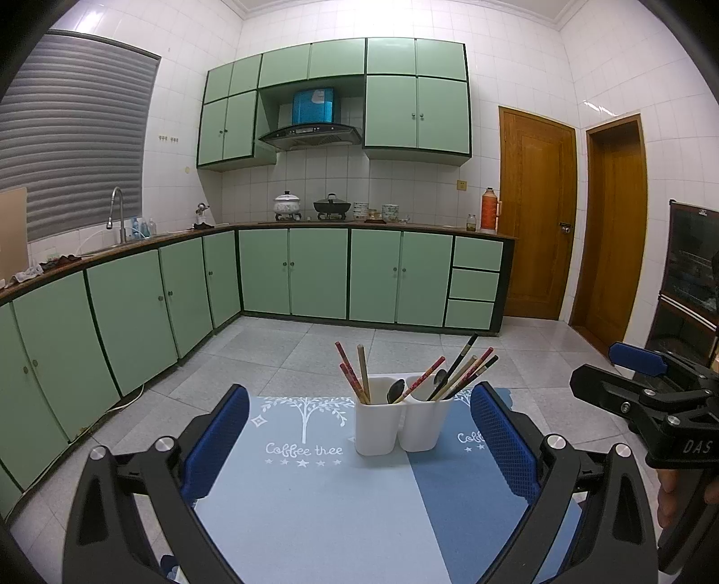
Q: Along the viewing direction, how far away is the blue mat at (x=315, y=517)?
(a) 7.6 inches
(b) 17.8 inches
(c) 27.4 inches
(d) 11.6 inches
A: (d) 11.6 inches
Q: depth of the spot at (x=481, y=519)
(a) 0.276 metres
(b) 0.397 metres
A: (a) 0.276 metres
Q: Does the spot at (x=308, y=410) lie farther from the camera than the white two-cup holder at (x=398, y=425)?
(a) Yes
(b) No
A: (a) Yes
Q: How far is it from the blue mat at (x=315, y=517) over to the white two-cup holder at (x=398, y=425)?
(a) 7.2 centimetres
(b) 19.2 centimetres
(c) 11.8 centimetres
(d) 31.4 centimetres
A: (b) 19.2 centimetres
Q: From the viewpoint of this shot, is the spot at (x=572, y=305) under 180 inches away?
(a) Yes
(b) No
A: (a) Yes
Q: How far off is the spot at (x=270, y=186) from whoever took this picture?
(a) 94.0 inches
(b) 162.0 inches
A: (a) 94.0 inches
